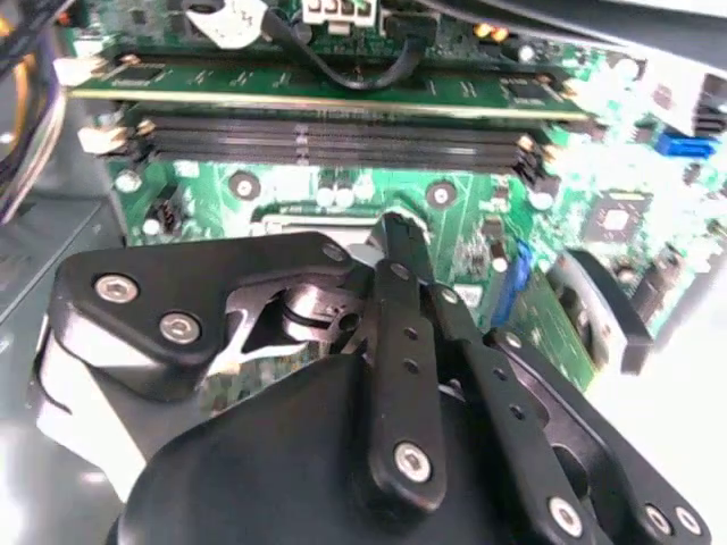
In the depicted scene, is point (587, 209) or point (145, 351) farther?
point (587, 209)

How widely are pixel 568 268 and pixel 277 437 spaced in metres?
0.126

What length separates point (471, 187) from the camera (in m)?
0.172

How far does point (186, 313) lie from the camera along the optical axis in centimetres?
7.5

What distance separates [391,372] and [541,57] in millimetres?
119

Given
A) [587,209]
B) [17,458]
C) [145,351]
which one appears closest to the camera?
[145,351]

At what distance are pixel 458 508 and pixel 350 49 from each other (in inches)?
5.15

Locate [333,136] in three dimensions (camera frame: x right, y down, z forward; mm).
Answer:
(-10, -46, 154)

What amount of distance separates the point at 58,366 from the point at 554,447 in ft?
0.332

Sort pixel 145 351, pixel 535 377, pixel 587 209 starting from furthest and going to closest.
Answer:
1. pixel 587 209
2. pixel 535 377
3. pixel 145 351

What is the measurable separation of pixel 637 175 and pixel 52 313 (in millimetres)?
186

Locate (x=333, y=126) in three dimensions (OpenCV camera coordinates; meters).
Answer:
(-0.010, -0.049, 0.152)

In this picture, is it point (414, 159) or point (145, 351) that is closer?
point (145, 351)

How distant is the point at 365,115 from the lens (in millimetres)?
152

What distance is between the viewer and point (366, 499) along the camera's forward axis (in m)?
0.062

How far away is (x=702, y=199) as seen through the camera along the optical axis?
0.174 m

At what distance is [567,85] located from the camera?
13.5 cm

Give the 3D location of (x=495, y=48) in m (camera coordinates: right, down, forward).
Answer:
(0.042, -0.070, 0.140)

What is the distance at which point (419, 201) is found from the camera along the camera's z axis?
0.176 metres

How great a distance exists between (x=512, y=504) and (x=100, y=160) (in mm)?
183

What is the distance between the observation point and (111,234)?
0.621 feet

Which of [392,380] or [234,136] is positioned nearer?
[392,380]

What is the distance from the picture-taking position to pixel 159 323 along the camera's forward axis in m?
0.070
